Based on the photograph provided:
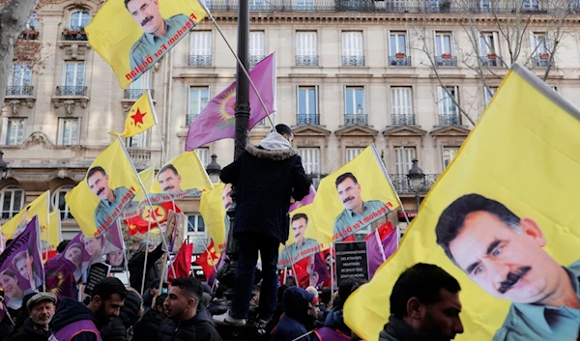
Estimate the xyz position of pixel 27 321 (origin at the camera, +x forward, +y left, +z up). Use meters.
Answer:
(4.26, 2.04, -1.17)

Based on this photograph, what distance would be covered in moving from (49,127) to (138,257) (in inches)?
837

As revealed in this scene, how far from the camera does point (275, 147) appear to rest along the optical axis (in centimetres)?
500

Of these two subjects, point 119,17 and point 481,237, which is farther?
point 119,17

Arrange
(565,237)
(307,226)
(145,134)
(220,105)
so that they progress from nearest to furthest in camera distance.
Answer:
1. (565,237)
2. (220,105)
3. (307,226)
4. (145,134)

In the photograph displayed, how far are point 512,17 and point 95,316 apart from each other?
25.8 m

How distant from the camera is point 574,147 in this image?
2658 mm

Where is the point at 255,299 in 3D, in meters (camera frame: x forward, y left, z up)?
(6.20, 0.39, -1.46)

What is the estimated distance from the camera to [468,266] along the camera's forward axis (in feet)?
9.16

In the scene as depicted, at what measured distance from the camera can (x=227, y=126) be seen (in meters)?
9.02

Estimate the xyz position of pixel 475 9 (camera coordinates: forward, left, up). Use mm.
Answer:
(28094, -9472, 8260)

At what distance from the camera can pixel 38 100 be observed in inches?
1066

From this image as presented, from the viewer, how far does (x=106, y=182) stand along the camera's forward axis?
394 inches

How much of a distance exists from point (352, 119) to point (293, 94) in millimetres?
3222

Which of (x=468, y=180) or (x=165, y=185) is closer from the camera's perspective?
(x=468, y=180)

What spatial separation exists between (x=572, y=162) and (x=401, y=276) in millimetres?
1023

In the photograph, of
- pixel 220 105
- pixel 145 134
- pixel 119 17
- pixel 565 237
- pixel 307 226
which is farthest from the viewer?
pixel 145 134

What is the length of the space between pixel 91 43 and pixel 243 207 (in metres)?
4.18

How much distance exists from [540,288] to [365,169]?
24.1ft

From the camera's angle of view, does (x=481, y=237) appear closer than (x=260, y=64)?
Yes

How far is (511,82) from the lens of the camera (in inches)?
114

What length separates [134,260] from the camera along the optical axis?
7.98 meters

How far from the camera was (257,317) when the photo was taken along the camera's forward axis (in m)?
4.99
